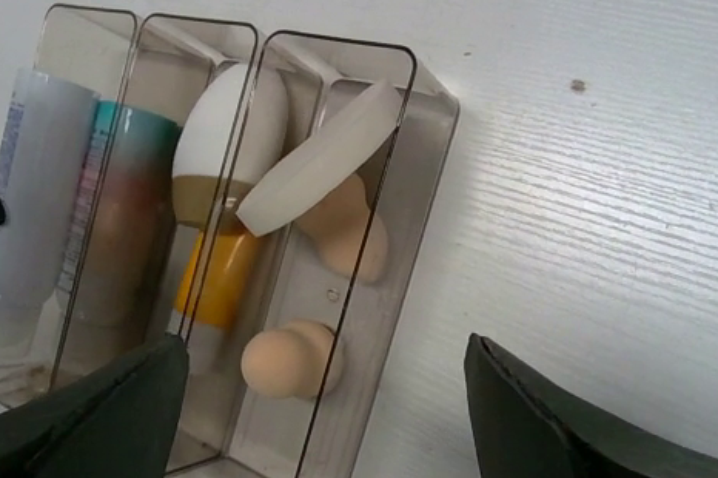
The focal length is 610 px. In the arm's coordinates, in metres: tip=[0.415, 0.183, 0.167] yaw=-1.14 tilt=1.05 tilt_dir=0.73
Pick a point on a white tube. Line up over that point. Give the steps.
White tube: pixel (50, 116)
Where the gripper would land: (485, 346)
Offset right in the image ≈ -0.215 m
Offset up in the image ≈ 0.121 m
Image right, in the arm's axes = (cos(yaw), sin(yaw)) = (cos(-1.14), sin(-1.14)) = (0.418, -0.909)
Image up, in the arm's axes = (-sin(yaw), cos(yaw)) = (0.909, 0.418)
Move = offset right × image right + offset up × image up = -0.215 × (0.418, -0.909) + 0.121 × (0.909, 0.418) = (0.020, 0.246) m
Target = tip + move = (0.415, 0.183) + (0.020, 0.246) = (0.435, 0.429) m
Distance to move = √(0.020² + 0.246²) = 0.247 m
Already lined up (within 0.02 m)? 0.247 ≥ 0.02, so no
